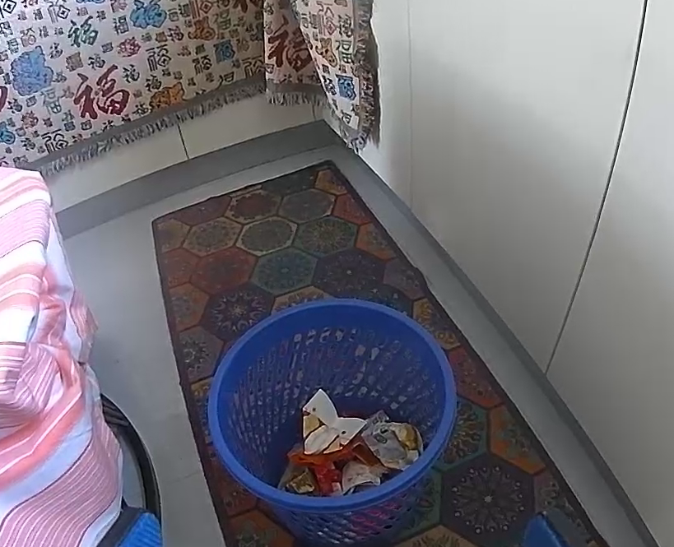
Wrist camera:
camera to pixel (407,67) distance pls
Roughly is fine. Answer in a sentence.
Pixel (407,67) sits 74 centimeters from the camera.
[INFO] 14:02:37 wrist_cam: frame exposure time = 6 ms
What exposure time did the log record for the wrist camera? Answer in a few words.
6 ms
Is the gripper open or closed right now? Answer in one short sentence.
The gripper looks open, with its blue tips set wide apart at the bottom of the view.
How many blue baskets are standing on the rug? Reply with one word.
One
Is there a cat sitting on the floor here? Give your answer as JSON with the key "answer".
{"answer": "no"}
Measured from the camera, is the blue basket near (334,376) farther than pixel (217,117)? Reply YES or NO.
NO
What distance separates pixel (294,189) from the camera? Roughly is fine. Answer in a sentence.
From the viewpoint of this photo, pixel (294,189) is 120 centimeters away.
Report the depth value at pixel (402,136). Roughly is fine. Answer in a sentence.
From where the picture was taken, pixel (402,136) is about 84 centimeters away.
